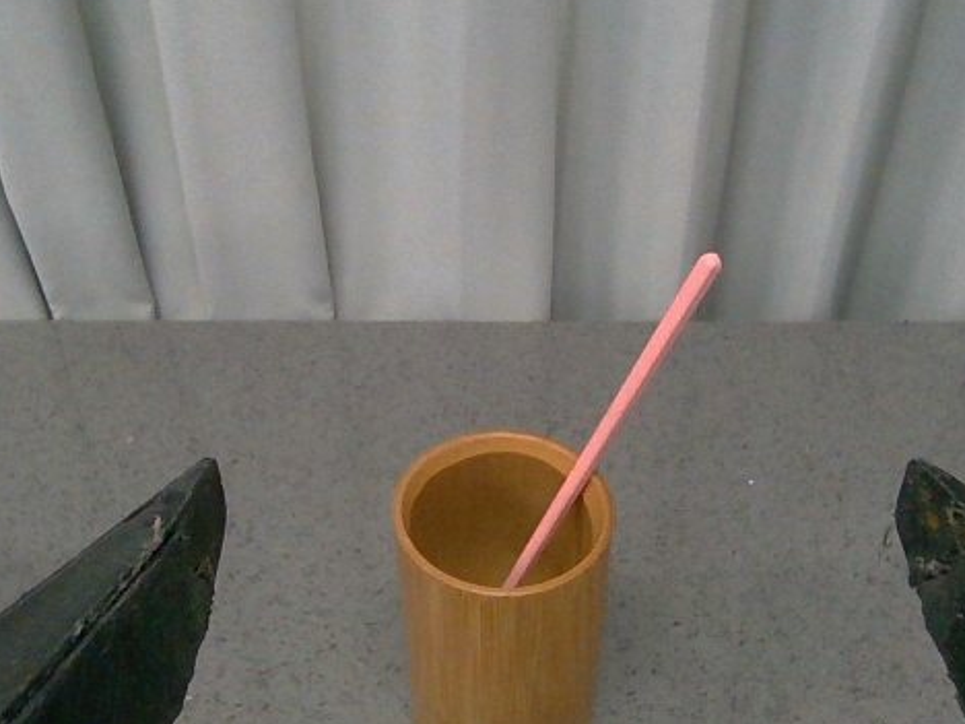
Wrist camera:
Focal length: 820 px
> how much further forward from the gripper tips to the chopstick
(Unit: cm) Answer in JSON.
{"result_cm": 16.4}
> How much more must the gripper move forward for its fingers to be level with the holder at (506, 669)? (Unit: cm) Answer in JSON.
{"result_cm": 10.7}
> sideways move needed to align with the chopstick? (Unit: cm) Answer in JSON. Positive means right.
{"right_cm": 4.1}
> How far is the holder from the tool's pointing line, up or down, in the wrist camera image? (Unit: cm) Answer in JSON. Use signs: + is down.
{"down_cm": 18.7}
